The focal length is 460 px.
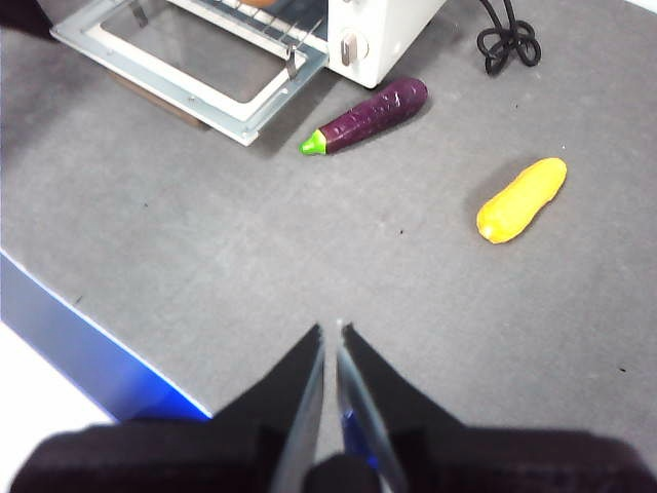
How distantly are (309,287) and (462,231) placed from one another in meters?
0.18

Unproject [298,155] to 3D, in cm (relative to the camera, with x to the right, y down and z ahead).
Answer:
(-4.5, -10.4, 53.5)

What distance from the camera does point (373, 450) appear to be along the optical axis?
85 mm

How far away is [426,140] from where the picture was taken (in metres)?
0.55

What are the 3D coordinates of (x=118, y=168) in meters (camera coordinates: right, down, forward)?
(-0.243, -0.084, 0.516)

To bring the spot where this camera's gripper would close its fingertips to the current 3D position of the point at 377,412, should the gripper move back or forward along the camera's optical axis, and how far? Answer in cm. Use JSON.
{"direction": "back", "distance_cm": 5.0}

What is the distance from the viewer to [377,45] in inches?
19.51

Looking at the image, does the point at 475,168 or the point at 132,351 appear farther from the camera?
the point at 475,168

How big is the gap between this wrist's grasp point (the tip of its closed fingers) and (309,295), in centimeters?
32.7

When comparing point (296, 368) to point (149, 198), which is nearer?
point (296, 368)

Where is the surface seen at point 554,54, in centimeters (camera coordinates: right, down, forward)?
(29.2, -25.5, 62.4)

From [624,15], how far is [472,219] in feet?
1.43

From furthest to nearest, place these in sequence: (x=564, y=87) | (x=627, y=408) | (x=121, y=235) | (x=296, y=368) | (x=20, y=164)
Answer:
(x=564, y=87), (x=20, y=164), (x=121, y=235), (x=627, y=408), (x=296, y=368)

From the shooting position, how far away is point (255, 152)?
0.54 metres

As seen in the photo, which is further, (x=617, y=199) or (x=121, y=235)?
(x=617, y=199)

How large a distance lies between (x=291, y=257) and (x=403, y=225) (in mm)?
126

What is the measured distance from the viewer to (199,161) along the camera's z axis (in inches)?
20.73

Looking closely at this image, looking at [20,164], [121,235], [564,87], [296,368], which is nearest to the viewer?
[296,368]

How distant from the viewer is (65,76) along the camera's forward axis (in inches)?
22.64

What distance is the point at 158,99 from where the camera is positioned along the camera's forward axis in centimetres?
56.5

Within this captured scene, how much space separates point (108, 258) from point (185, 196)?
0.327 ft

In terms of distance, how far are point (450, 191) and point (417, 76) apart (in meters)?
0.18

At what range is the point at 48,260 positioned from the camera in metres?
0.46

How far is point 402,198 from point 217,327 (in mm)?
239

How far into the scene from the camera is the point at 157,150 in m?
0.53

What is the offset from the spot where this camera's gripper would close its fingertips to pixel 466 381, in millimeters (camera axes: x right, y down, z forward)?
(119, 100, 294)

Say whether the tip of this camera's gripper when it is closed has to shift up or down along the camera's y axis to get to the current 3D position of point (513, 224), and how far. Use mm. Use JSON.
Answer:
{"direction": "up", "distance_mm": 46}
